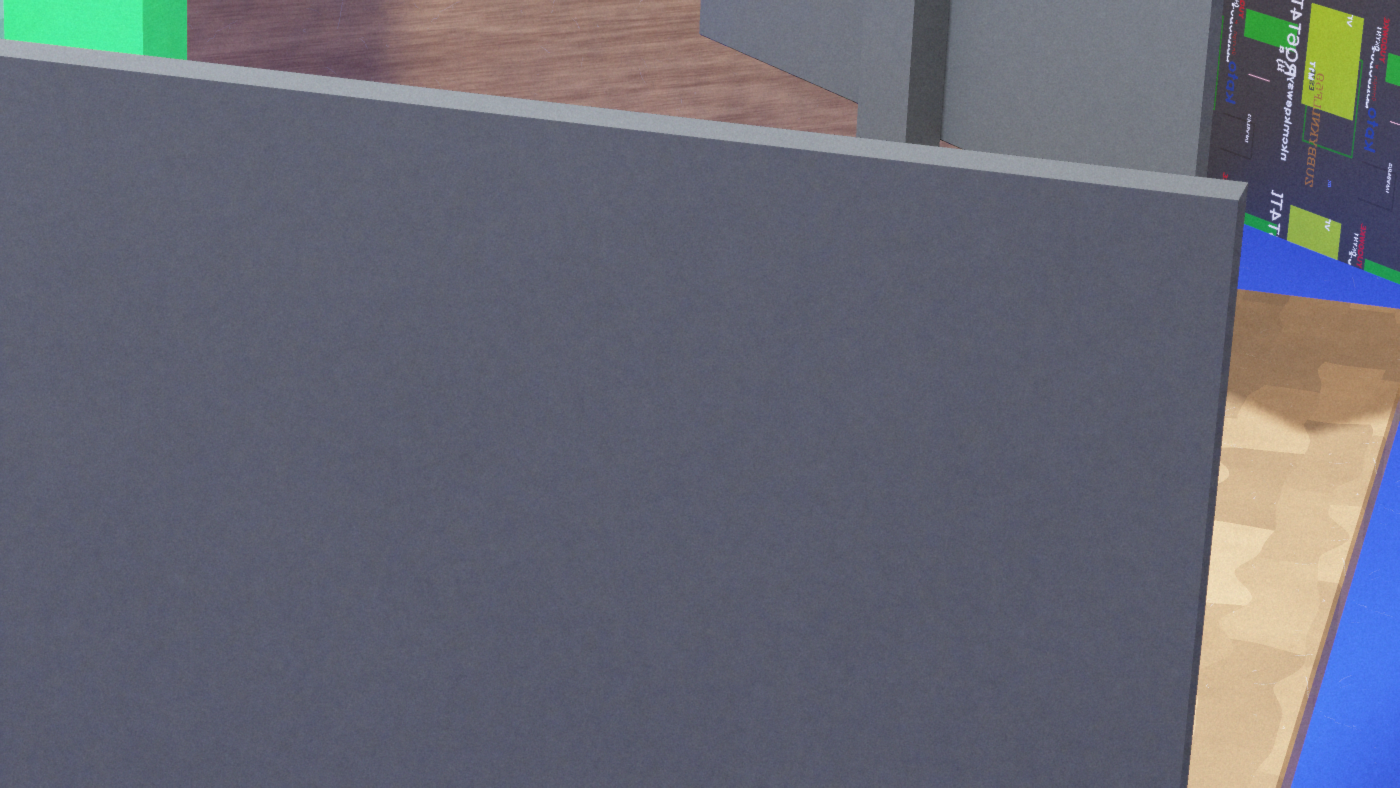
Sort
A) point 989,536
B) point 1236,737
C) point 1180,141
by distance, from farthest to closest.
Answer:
point 1180,141
point 1236,737
point 989,536

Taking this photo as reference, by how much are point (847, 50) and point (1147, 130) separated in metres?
0.313

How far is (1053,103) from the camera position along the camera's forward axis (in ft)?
6.317

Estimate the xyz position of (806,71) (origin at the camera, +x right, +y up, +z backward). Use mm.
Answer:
(69, 208, -2160)

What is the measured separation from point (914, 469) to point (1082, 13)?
3.204 ft

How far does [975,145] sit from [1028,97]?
0.065 metres

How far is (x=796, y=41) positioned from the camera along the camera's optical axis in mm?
2166

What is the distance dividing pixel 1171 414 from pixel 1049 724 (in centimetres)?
10.2

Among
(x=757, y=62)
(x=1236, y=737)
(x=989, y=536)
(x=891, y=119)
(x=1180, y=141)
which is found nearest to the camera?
(x=989, y=536)

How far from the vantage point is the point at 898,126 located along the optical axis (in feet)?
6.638

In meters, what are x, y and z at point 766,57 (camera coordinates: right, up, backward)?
(0.044, 0.221, -2.202)

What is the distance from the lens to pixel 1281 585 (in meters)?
1.717

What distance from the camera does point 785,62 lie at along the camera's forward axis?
7.158 ft

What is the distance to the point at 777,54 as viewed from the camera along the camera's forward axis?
2.189 m

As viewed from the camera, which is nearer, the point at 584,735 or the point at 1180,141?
the point at 584,735

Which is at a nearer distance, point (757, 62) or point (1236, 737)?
point (1236, 737)

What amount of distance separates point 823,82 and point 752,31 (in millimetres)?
92

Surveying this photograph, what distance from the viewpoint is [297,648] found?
3.383 feet

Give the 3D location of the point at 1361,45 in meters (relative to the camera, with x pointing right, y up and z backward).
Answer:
(1.101, 0.580, -5.576)

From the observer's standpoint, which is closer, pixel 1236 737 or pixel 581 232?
pixel 581 232

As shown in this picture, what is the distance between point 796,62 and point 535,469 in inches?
47.60

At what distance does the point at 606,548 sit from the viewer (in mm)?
991

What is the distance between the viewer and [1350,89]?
18.415 ft
